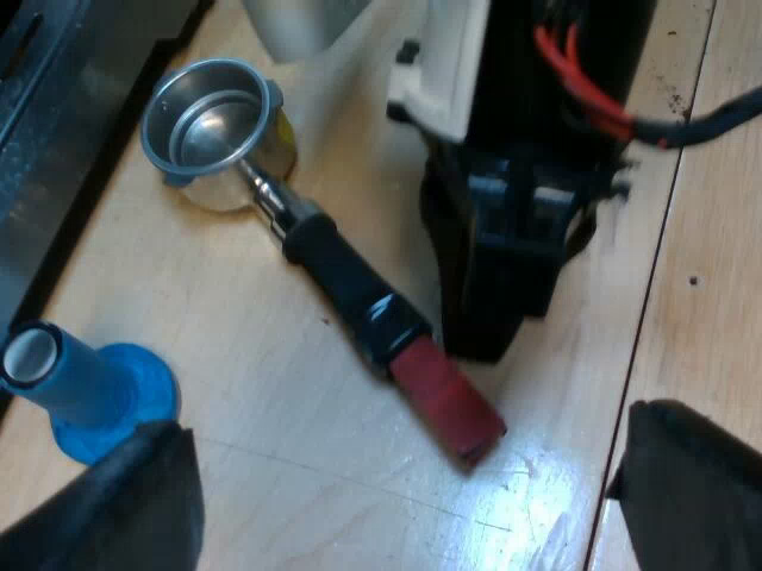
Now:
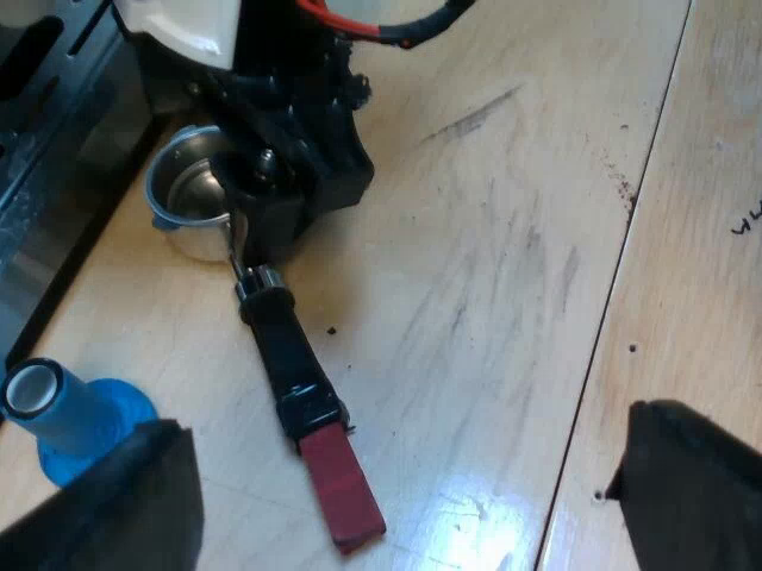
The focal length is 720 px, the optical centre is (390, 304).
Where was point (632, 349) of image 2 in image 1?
[693, 281]
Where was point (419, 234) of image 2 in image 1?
hidden
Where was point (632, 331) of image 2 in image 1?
[692, 261]
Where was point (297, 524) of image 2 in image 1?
[330, 488]
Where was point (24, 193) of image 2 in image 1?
[14, 143]
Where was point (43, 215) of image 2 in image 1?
[35, 169]
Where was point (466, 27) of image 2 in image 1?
out of view
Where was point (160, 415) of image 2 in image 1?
[178, 379]
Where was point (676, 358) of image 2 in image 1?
[744, 289]
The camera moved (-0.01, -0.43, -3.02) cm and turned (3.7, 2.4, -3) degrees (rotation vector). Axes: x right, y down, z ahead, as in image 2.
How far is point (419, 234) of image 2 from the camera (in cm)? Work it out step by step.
Match in image 1: hidden, so can't triangulate
Depth ≈ 36.7 cm
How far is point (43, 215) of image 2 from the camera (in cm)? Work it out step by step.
Match in image 1: (35, 169)
Lens distortion: small
Without the rotation = (35, 169) rotated by (-3.7, -2.4, 3) degrees = (7, 195)
Parallax in x = 7 - 43 = -36 px
Pixels from centre = 7 - 390 = -383 px
Depth = (focal length × move right - pixels from centre × move ahead) / parallax = (720 × (-0.01) - (-383) × (-3.02)) / (-36) = (-7.2 - 1156.66) / (-36) = -1163.86 / (-36) = 32.3 cm
